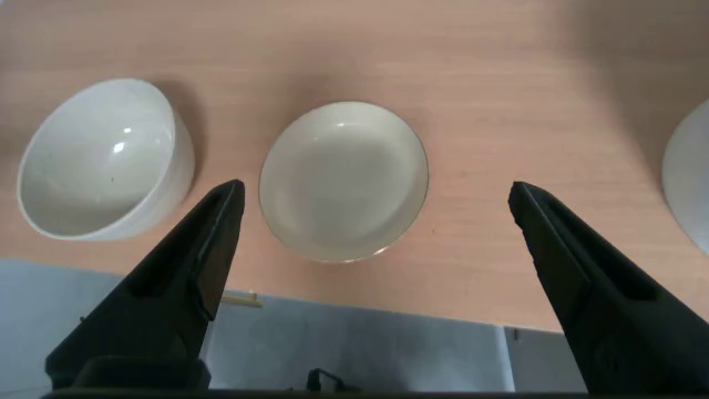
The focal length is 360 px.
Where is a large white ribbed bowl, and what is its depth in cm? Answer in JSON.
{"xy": [689, 177], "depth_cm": 24.9}
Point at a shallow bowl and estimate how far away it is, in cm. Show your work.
Position in the image: (343, 181)
Opposite edges: (283, 242), (404, 121)
Span in pixels = √((404 − 283)² + (242 − 121)²) = 171 px
Physical span ≈ 14.6 cm
Depth = focal length × physical span ÷ span in pixels = 360 × 14.6 ÷ 171 = 30.7 cm
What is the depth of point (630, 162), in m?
0.285
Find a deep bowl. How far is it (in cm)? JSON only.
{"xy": [105, 155], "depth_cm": 36.5}
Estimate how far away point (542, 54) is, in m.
0.333
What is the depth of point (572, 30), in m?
0.336
